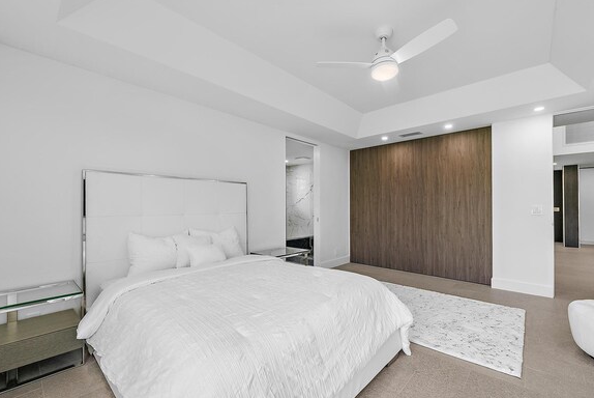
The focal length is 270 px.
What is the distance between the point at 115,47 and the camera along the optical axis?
221 centimetres

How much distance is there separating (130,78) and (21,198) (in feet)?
4.61

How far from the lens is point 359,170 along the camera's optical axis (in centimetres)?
574

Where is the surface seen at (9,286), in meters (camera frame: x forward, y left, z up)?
(2.15, 2.26, -0.69)

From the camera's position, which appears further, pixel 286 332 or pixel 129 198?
pixel 129 198

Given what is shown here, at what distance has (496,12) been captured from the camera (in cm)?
227

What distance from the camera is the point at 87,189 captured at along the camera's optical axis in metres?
2.47

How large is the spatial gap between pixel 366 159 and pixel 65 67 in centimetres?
473

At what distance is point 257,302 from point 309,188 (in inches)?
201

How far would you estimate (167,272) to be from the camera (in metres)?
2.39

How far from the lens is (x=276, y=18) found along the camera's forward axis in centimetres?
240

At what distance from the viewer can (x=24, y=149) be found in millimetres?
2259

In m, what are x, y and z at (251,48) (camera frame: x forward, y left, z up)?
(2.82, 0.46, 1.54)

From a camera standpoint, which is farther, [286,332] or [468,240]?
[468,240]

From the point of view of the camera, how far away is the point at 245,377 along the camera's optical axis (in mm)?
1095

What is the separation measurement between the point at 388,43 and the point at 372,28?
11.3 inches

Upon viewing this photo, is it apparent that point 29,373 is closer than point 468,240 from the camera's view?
Yes

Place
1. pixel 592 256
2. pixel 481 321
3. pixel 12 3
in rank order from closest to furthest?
pixel 12 3, pixel 481 321, pixel 592 256

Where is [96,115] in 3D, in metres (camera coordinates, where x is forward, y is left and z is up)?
(2.62, 1.89, 0.78)

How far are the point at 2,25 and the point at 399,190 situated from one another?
523 cm

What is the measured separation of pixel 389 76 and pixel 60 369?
11.8 feet

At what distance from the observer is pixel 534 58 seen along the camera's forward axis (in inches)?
114

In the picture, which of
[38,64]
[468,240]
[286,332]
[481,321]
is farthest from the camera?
[468,240]
